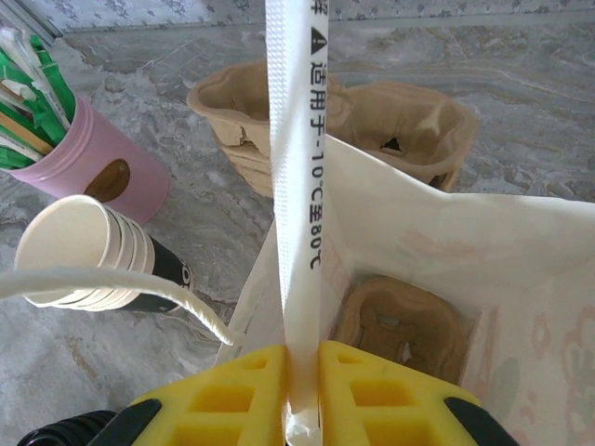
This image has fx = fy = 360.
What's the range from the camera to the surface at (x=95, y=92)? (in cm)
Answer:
~59.0 cm
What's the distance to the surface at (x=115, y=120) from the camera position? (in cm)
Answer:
~55.3 cm
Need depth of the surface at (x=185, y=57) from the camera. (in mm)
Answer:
~568 mm
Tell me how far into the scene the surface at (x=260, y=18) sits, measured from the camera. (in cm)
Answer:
~56.5 cm
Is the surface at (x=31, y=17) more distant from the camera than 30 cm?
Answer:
yes
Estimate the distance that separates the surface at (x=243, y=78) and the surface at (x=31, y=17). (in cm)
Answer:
~61.4 cm
